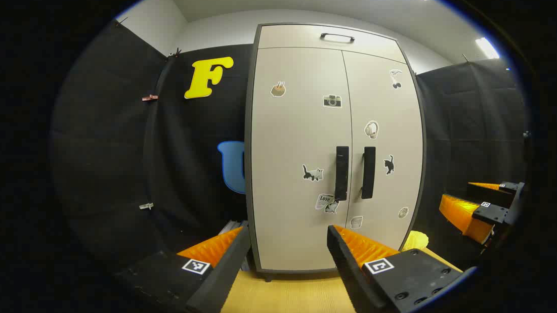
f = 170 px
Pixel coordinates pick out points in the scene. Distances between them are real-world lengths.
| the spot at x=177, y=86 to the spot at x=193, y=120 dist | 0.299m. |
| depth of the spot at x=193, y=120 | 0.795m. |
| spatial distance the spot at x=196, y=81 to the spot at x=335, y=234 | 1.038m. |
